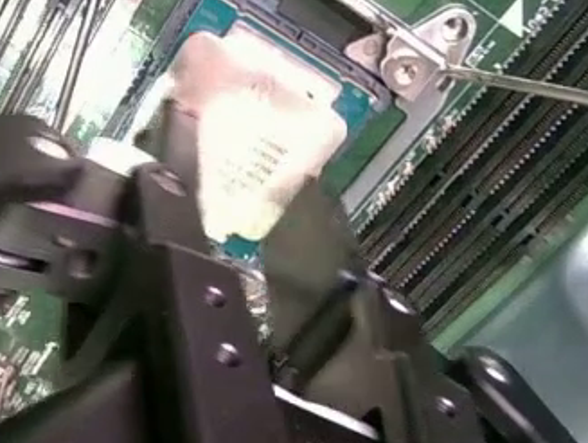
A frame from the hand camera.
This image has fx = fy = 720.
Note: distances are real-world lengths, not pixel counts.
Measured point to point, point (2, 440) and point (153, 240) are 38 mm apart.
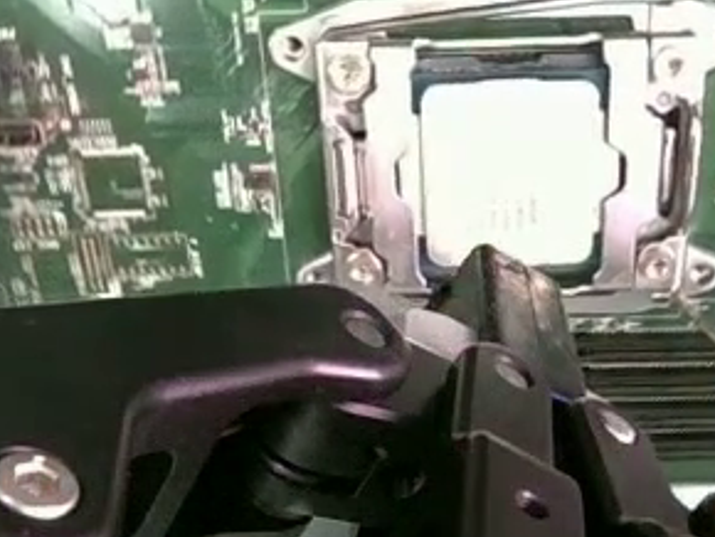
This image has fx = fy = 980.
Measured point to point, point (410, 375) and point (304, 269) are 126 mm apart.
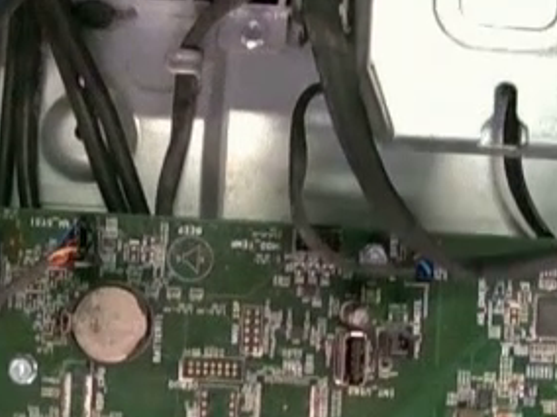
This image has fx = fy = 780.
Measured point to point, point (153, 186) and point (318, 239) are 53 mm apart.
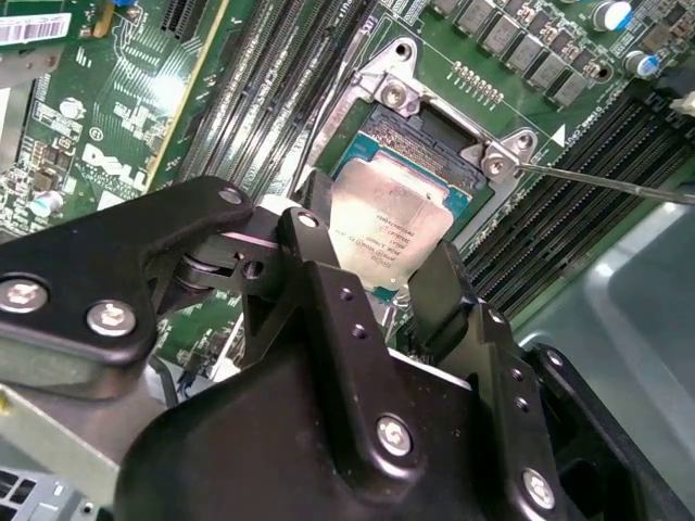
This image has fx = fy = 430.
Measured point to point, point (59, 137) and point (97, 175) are 19 mm apart.
